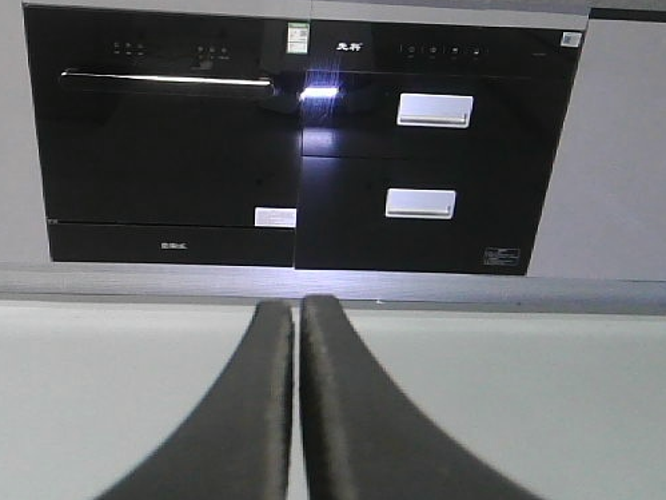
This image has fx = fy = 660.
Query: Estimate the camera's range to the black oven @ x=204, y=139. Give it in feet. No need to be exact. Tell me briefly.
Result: 5 ft, roughly.
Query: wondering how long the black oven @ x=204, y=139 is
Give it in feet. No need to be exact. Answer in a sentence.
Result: It comes to about 4 ft.
